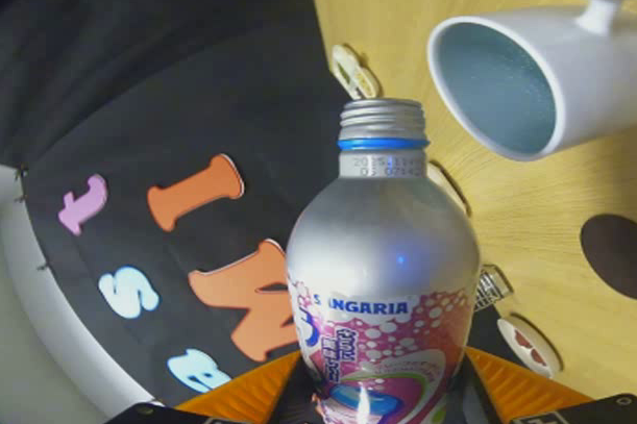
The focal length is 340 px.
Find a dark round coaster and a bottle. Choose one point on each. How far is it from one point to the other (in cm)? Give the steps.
Dark round coaster: pixel (625, 256), depth ≈ 20.0 cm
Bottle: pixel (383, 282), depth ≈ 9.1 cm
Offset in the image plane ≈ 18.3 cm
Depth offset = 20.0 − 9.1 = 10.9 cm
Distance = √(offset in the image plane² + depth offset²) = √(18.3² + 10.9²) = 21.3 cm
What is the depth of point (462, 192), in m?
0.45
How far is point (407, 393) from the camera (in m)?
0.11
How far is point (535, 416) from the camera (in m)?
0.07
